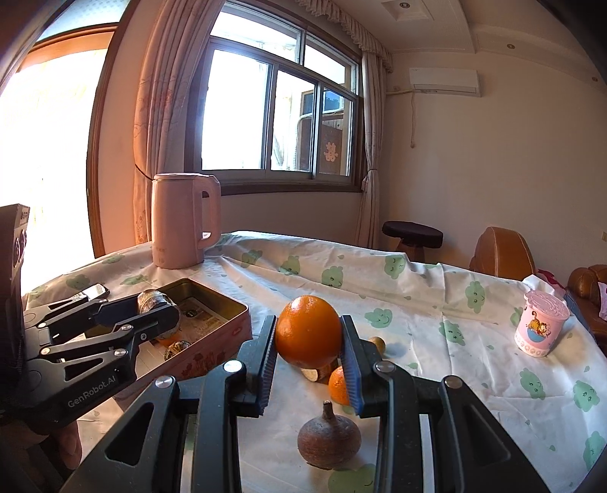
farther from viewpoint point (x=286, y=156) vs point (x=352, y=143) = point (x=352, y=143)
sensor-to-point (x=456, y=248) distance = 2.07 m
point (x=175, y=184) distance from viewpoint = 0.42 m
point (x=446, y=175)/point (x=242, y=155) closer to camera = point (x=242, y=155)
viewer distance to point (x=314, y=200) = 1.87 m
